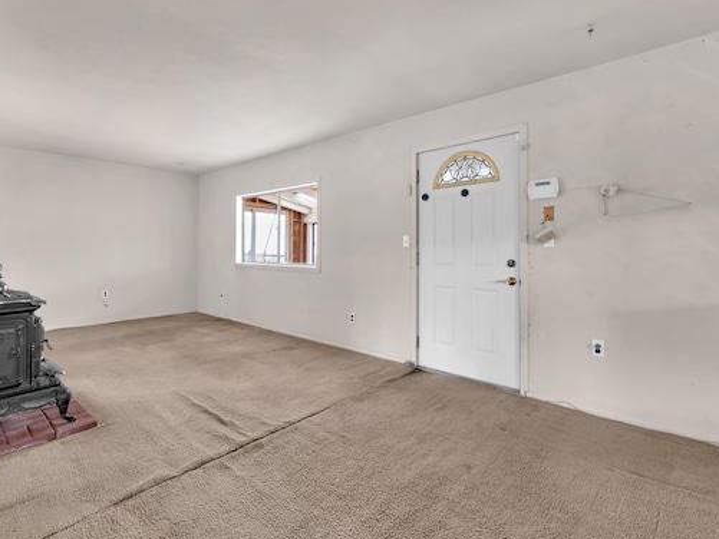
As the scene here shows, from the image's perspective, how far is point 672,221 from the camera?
2632 millimetres

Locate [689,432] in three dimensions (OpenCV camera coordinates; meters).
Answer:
(2.11, 1.04, 2.62)

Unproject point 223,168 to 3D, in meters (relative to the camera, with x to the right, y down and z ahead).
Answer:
(-2.30, -1.71, 6.07)

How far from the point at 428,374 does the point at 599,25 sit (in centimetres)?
295

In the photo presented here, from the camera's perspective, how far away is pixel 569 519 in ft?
5.95

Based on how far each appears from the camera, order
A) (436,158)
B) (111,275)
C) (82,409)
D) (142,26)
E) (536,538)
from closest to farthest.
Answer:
(536,538)
(142,26)
(82,409)
(436,158)
(111,275)

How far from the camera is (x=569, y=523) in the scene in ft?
5.86

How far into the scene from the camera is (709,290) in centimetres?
253

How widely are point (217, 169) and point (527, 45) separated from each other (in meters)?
5.10

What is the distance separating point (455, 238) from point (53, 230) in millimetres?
5401

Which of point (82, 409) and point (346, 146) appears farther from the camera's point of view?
point (346, 146)

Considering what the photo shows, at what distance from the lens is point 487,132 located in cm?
334

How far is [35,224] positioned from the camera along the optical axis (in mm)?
4791

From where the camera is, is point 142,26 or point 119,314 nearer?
point 142,26

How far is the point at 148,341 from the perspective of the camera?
457cm

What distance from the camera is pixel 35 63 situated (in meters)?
2.48

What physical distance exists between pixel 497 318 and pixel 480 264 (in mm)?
496

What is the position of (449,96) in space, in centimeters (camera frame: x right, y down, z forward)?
(79, -154, 333)

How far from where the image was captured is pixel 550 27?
2.32 m

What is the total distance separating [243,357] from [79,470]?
2130mm

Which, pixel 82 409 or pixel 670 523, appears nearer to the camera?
pixel 670 523

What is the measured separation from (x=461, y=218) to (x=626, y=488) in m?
2.22

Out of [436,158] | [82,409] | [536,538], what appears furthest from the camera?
[436,158]
